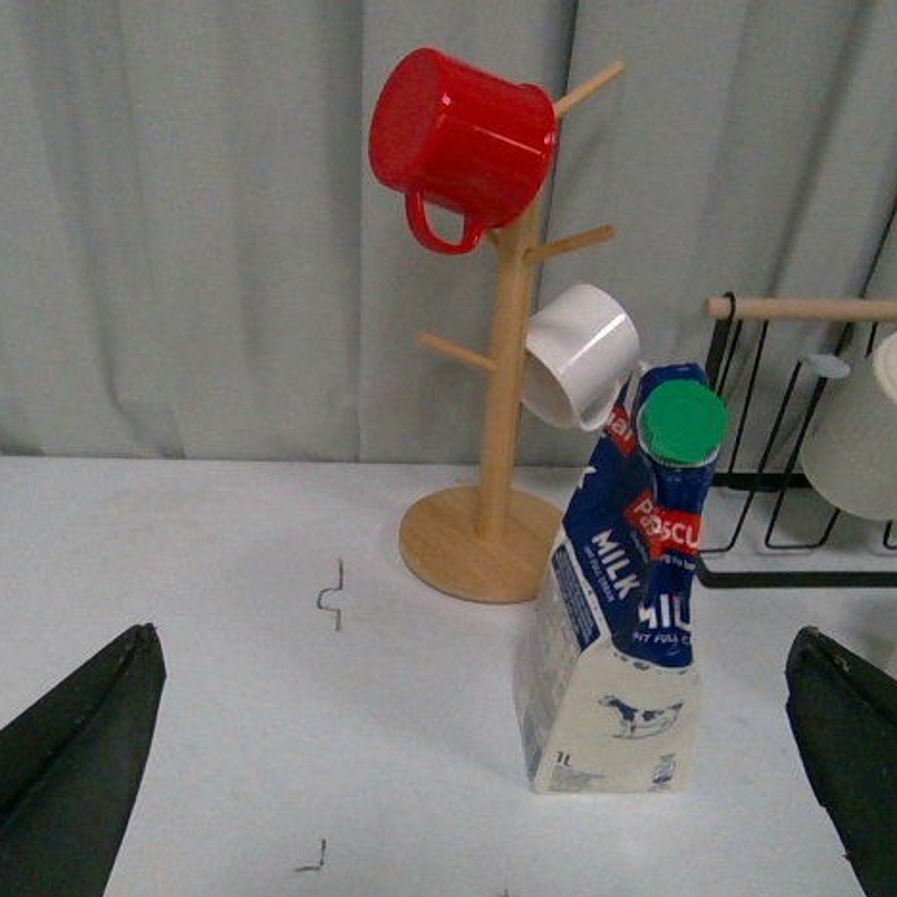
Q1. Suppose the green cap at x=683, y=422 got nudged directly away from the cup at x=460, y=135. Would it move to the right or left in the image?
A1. right

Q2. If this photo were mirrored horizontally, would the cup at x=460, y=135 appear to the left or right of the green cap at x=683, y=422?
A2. right

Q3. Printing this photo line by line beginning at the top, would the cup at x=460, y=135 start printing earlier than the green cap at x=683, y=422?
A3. yes

